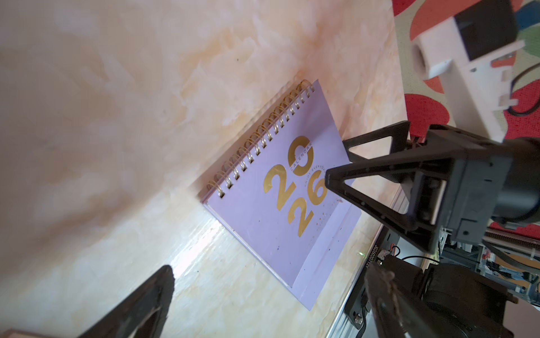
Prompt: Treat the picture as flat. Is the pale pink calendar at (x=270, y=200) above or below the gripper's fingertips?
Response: Above.

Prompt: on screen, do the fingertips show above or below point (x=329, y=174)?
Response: Below.

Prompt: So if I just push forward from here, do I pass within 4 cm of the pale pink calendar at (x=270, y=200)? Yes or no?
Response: Yes.

